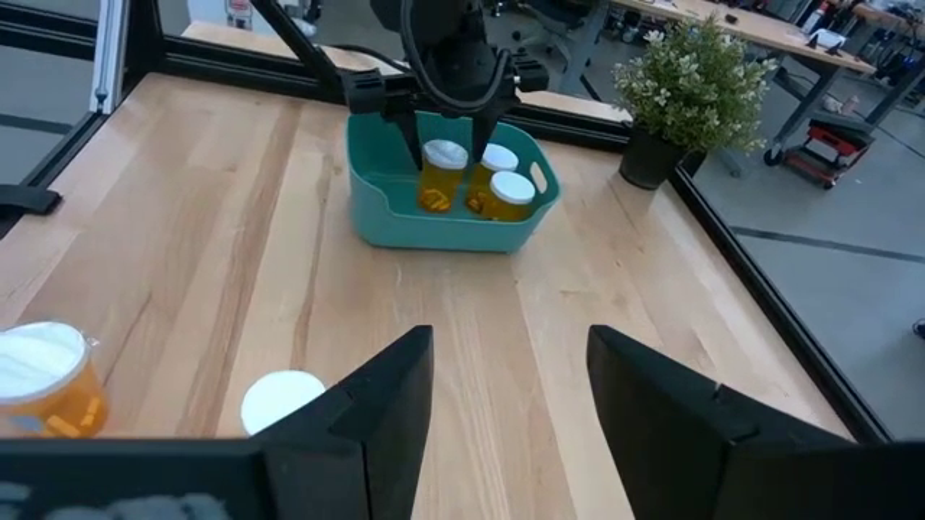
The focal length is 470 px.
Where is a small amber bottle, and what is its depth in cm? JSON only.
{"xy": [499, 159], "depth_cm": 48.4}
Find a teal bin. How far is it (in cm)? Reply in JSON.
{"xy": [393, 224], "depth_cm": 41.7}
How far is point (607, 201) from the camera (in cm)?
61.9
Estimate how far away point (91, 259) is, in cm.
35.9
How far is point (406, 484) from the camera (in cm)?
8.0
